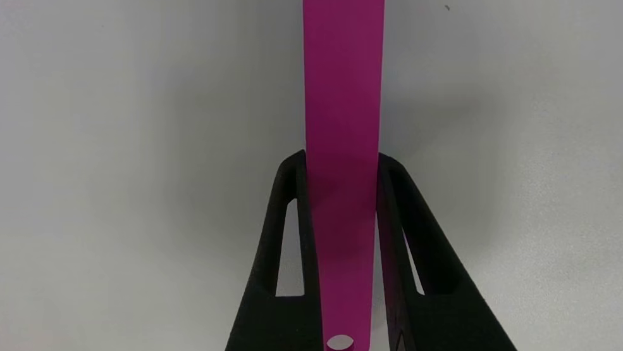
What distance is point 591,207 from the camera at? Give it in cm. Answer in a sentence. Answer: Point 591,207 is at a depth of 12.7 centimeters.
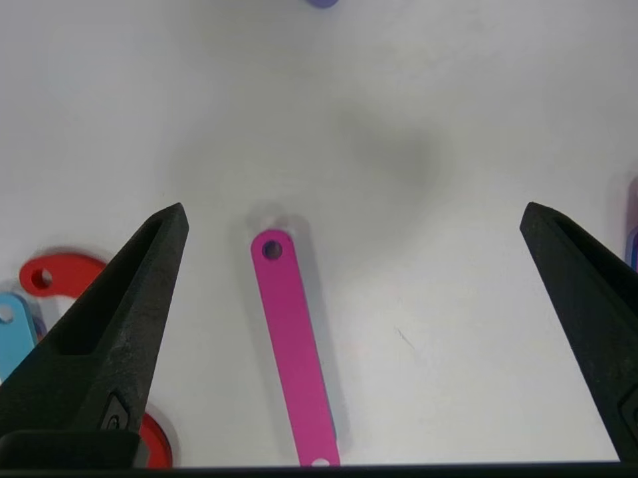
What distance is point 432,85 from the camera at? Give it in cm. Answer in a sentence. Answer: Point 432,85 is at a depth of 20.0 centimeters.
